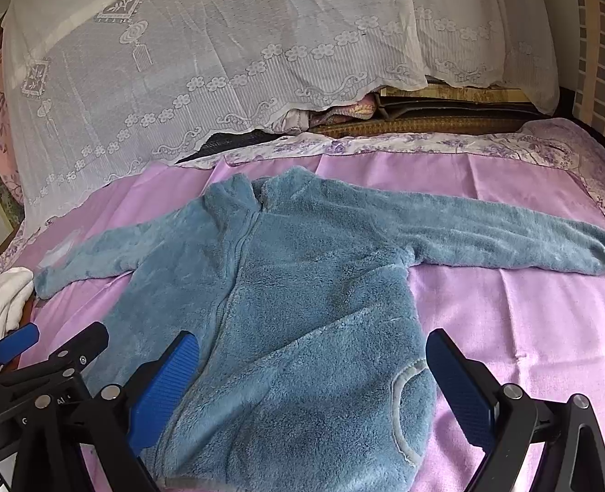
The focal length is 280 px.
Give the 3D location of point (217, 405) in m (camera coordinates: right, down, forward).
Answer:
(-0.059, 0.107, 0.163)

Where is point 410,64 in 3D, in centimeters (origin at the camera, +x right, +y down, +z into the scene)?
(22.7, -39.2, 48.1)

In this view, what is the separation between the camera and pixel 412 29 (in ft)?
1.418

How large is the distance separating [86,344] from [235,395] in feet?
0.336

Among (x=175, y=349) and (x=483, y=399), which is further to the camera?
(x=175, y=349)

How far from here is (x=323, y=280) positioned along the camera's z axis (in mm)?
263

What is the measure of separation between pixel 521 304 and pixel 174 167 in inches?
28.88

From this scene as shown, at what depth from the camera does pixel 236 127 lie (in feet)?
2.242

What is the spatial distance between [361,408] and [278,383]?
6.1cm

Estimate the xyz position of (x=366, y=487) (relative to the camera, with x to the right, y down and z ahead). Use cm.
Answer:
(3.3, 12.9, 10.7)

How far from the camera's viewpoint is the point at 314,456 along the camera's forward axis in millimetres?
121

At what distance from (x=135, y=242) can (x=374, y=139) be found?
1.550ft

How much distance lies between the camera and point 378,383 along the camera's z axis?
0.538 feet

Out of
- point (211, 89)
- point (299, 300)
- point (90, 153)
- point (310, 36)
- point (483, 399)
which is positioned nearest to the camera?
point (483, 399)

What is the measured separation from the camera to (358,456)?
0.116m

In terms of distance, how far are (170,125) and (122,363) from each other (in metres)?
0.668

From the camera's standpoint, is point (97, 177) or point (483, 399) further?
point (97, 177)

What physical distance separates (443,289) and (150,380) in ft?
0.797

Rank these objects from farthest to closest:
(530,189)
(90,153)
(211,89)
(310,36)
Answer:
1. (90,153)
2. (211,89)
3. (310,36)
4. (530,189)

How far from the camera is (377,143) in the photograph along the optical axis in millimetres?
489

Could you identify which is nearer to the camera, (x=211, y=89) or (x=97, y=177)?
(x=211, y=89)

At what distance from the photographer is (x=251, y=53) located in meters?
0.557

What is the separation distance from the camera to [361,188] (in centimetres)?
38.7
